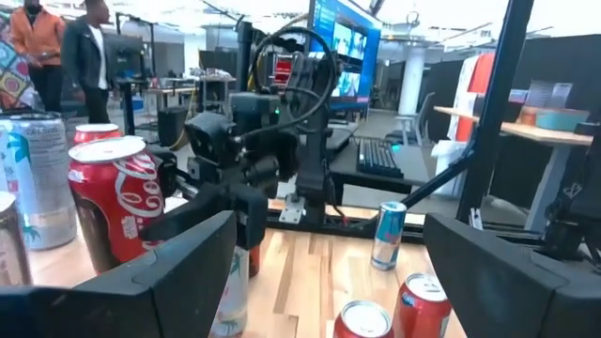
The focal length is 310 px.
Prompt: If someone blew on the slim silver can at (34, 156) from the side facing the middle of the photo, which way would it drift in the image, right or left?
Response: left

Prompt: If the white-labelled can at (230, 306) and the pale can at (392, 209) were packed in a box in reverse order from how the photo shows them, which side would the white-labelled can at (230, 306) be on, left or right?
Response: right

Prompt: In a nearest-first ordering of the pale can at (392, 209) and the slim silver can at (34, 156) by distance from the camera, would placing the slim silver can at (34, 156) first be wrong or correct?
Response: correct

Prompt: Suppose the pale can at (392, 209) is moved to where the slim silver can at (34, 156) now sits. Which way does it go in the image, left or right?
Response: left

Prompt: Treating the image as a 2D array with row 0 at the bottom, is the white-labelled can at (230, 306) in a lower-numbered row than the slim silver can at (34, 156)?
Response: yes

